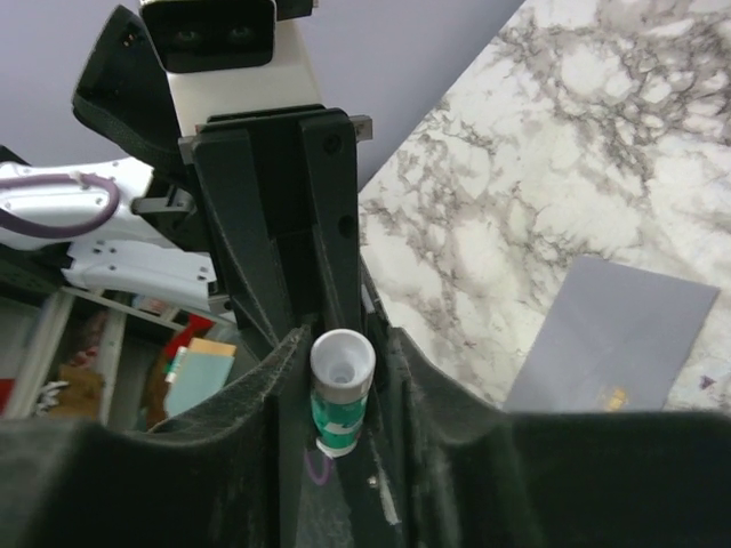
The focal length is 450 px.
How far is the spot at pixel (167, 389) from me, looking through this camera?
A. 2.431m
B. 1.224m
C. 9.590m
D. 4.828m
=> A
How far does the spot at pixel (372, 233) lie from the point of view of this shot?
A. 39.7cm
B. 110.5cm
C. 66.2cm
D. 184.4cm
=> C
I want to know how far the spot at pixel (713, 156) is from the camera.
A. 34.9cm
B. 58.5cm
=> A
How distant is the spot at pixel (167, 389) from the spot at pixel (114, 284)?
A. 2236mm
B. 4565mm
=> A
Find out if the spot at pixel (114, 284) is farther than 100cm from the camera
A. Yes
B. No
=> B
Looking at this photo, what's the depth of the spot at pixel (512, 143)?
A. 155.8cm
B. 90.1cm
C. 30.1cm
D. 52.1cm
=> D
